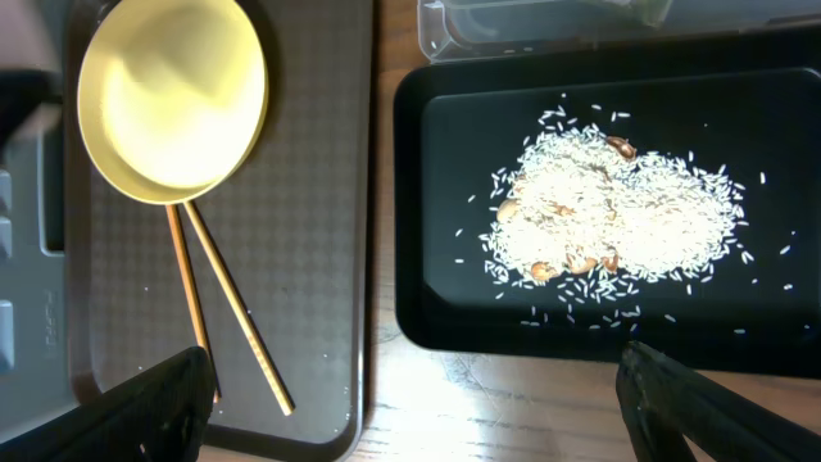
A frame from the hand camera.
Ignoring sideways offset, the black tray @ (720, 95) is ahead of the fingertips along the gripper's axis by 20 centimetres.
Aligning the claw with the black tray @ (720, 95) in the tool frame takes 19 centimetres right and 4 centimetres up.
